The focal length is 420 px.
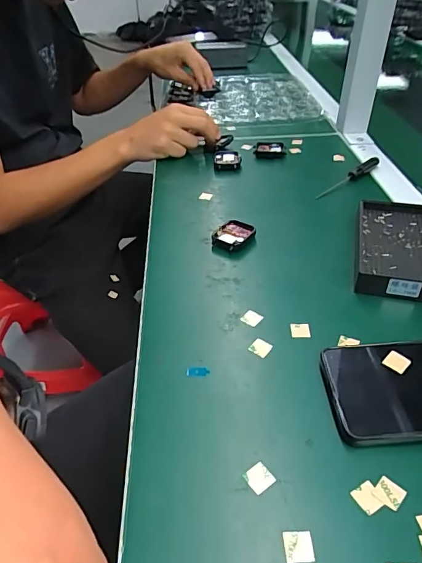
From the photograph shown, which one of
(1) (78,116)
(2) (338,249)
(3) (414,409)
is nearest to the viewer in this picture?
(3) (414,409)

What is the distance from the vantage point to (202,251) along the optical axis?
1.483 ft

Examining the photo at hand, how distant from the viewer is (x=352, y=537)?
0.23m

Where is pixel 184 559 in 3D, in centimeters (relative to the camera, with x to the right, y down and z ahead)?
(-1.4, 15.3, 23.0)

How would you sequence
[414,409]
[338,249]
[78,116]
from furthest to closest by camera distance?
[78,116] → [338,249] → [414,409]

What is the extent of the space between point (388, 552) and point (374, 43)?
66.9 cm

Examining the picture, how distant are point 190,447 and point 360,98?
0.69 metres

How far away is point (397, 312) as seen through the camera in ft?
1.24

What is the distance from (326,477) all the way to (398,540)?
49mm

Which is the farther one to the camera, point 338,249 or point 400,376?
point 338,249

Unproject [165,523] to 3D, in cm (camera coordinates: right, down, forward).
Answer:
(-2.6, 14.1, 24.4)

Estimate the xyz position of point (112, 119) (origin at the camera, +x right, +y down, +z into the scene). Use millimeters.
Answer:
(-237, -392, 1012)

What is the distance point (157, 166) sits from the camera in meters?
0.63

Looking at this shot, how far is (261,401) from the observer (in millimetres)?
305

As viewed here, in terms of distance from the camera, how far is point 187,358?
33.6 centimetres

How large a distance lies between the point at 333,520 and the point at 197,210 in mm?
366

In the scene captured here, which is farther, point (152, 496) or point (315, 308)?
point (315, 308)

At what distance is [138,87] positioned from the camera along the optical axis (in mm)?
917

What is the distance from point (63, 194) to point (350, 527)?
22.76 inches

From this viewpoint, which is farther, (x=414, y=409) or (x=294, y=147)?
(x=294, y=147)

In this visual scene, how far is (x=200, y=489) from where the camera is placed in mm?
258

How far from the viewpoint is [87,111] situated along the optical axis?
1011mm

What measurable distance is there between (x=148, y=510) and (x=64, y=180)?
51.8 cm
